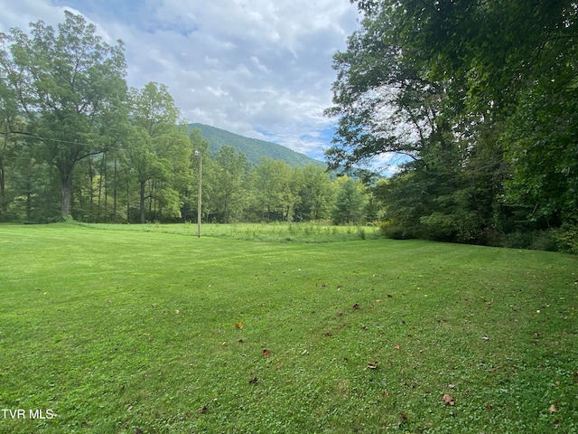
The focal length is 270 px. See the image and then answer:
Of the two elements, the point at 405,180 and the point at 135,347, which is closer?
the point at 135,347

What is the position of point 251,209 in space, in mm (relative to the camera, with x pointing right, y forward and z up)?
(-6869, 49531, 1407)

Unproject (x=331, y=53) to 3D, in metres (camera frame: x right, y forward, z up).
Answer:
(2.69, 16.94, 10.22)

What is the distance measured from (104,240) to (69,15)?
25.6m

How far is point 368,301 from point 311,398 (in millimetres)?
2343

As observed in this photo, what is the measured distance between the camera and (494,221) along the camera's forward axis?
43.3ft

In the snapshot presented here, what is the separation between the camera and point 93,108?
25.8 metres

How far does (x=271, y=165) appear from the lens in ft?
170

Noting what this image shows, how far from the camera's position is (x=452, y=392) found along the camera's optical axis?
78.7 inches

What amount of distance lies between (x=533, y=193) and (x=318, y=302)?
4.29 m

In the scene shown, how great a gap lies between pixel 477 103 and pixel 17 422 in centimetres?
649

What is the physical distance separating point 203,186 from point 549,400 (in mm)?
39884

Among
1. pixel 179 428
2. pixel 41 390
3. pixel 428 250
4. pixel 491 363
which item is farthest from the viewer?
pixel 428 250

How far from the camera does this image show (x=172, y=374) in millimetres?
2189

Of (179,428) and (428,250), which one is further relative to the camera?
(428,250)

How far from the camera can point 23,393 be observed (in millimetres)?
1919

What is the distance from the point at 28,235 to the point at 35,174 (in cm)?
2231

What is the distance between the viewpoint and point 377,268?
21.1ft

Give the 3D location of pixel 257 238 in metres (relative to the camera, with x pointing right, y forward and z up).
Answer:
(-1.63, 14.12, -1.11)

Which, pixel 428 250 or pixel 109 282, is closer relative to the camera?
pixel 109 282

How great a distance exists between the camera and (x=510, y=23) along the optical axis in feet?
11.3

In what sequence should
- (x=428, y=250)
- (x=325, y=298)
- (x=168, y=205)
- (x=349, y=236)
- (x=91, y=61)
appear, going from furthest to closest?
1. (x=168, y=205)
2. (x=91, y=61)
3. (x=349, y=236)
4. (x=428, y=250)
5. (x=325, y=298)

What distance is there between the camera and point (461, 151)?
1288 cm
